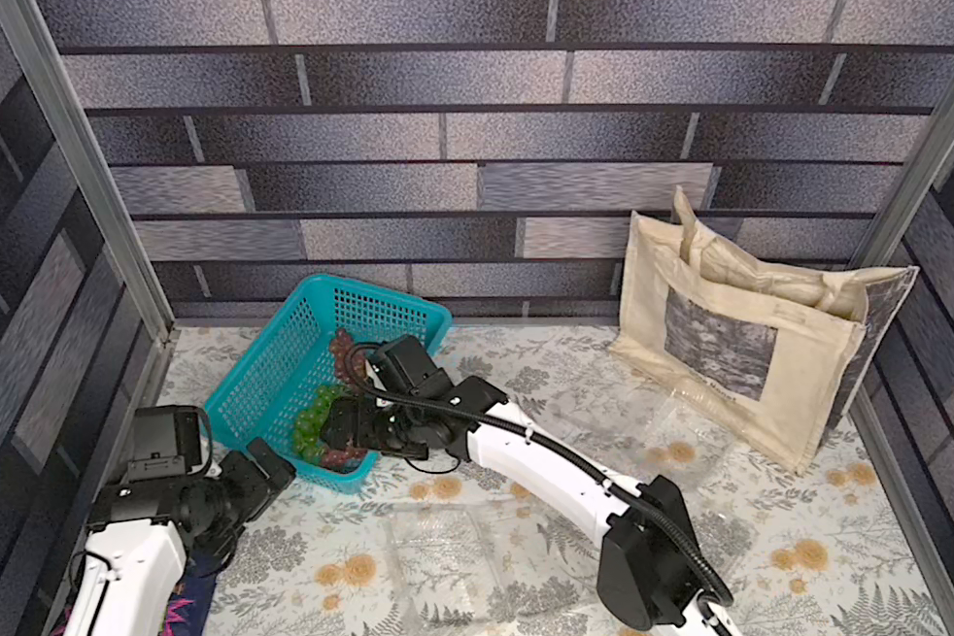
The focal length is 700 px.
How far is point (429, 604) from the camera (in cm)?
91.8
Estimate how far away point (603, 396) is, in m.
1.141
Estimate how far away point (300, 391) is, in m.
1.147
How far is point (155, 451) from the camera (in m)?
0.643
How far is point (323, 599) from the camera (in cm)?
91.9
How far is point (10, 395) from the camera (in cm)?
86.4
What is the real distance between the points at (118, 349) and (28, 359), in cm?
25.7
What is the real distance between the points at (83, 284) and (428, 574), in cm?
65.7
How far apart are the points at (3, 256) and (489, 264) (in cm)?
69.0
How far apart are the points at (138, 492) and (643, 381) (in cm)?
80.7
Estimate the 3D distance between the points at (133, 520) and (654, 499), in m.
0.448
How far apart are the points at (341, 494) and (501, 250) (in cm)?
47.8
